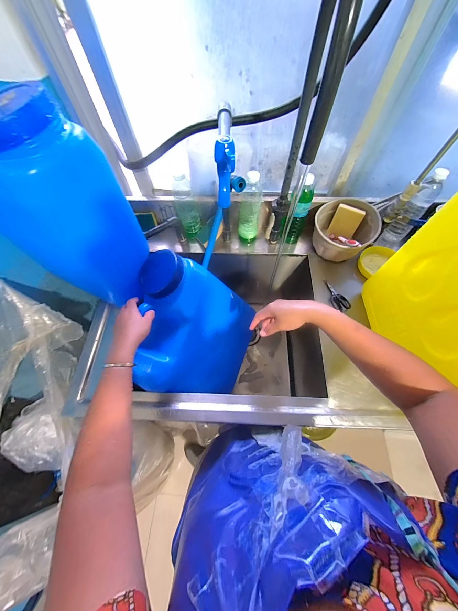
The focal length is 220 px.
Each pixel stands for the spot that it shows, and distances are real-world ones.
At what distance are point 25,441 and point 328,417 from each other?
723mm

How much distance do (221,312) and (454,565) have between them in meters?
0.52

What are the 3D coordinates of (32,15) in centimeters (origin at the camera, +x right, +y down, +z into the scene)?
(-37.8, -55.8, 43.1)

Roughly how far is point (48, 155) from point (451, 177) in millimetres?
1096

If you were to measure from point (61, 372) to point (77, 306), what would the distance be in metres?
0.29

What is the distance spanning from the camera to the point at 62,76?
50.5 centimetres

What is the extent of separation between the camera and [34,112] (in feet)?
0.92

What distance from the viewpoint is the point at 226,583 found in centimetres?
18.2

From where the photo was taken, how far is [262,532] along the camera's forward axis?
0.675 feet

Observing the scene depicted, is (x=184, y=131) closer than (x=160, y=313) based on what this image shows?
No

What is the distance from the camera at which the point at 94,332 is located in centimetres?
61.7

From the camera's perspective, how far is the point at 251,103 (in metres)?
0.59

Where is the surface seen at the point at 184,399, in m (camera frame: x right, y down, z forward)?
(-0.107, 0.224, 0.535)

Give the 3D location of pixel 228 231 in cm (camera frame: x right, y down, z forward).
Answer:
(-0.2, -23.3, 70.3)

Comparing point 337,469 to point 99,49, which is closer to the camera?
point 337,469

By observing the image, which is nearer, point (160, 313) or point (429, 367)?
point (429, 367)

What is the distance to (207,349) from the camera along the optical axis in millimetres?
620

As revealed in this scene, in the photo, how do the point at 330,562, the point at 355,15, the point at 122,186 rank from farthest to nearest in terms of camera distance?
the point at 122,186 > the point at 355,15 > the point at 330,562

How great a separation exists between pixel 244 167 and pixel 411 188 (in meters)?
0.46

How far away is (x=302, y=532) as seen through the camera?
0.618 ft

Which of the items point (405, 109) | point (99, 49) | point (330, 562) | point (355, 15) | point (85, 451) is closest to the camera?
point (330, 562)

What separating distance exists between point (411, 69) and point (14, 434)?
1.25 metres

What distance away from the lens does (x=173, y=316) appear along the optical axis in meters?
0.53
